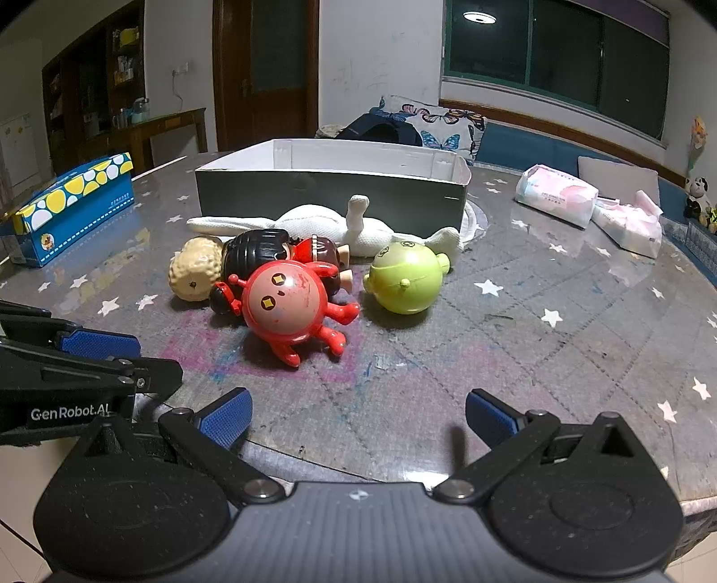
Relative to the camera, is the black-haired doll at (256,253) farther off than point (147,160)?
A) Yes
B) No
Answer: B) No
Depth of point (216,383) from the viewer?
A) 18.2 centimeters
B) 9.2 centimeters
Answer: A) 18.2 centimeters
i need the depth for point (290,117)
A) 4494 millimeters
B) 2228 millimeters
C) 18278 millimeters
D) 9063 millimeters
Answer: B) 2228 millimeters
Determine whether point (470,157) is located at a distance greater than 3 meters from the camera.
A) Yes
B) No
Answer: B) No
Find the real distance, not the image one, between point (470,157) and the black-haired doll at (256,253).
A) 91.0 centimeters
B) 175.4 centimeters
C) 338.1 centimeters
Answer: B) 175.4 centimeters
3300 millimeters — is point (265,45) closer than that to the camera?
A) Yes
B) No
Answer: A) Yes
